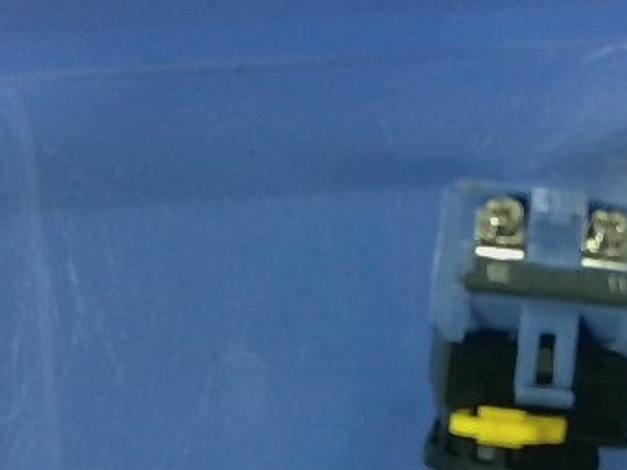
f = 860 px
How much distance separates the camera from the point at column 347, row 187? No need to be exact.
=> That's 0.18 metres.
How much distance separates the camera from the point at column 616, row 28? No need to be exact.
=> That's 0.17 metres.
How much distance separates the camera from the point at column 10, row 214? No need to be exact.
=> That's 0.18 metres.
